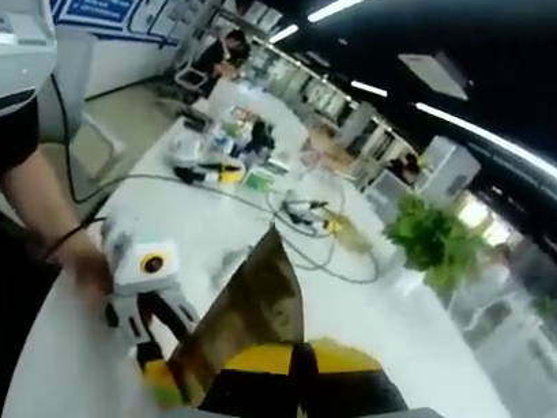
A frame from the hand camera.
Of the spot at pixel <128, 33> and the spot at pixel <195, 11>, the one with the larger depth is the spot at pixel <195, 11>.
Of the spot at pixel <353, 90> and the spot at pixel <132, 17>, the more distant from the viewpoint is the spot at pixel <353, 90>.
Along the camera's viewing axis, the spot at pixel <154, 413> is 0.24 m out.
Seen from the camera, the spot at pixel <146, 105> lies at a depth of 3.53 m.
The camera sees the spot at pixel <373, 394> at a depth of 0.07 m.
